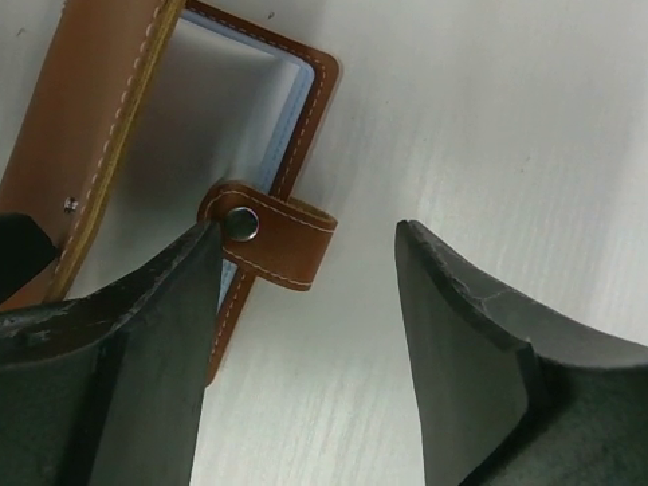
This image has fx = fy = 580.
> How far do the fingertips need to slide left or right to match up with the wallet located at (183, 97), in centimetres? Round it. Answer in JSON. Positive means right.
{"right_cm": -4}
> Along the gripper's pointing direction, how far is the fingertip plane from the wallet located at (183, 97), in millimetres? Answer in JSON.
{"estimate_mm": 38}
